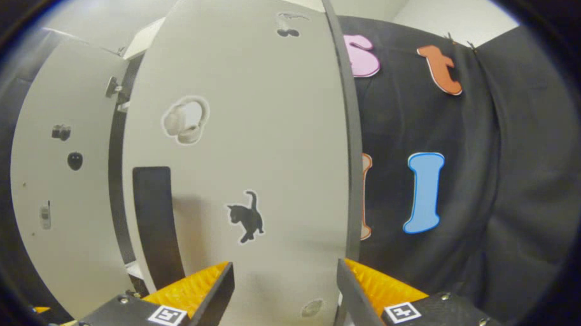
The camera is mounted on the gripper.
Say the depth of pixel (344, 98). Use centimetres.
about 26.2 centimeters

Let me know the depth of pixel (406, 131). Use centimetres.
about 59.4 centimeters

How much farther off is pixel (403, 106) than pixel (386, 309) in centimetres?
about 53.7 centimeters

